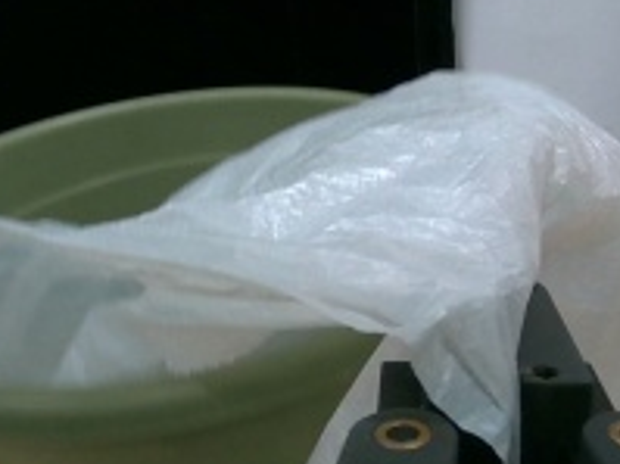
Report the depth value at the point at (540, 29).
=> The depth at the point at (540, 29) is 70.4 inches.
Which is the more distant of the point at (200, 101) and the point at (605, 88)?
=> Looking at the point at (200, 101) and the point at (605, 88), the one further back is the point at (605, 88).
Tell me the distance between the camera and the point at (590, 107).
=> Relative to the camera, the point at (590, 107) sits at a depth of 69.9 inches.
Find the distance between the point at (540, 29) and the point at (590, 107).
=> The distance of the point at (540, 29) from the point at (590, 107) is about 9.8 inches.
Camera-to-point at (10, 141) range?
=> The z-distance from the camera to the point at (10, 141) is 11.9 inches.
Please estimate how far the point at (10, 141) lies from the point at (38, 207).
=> Measured in 3D, the distance from the point at (10, 141) to the point at (38, 207) is 1.1 inches.
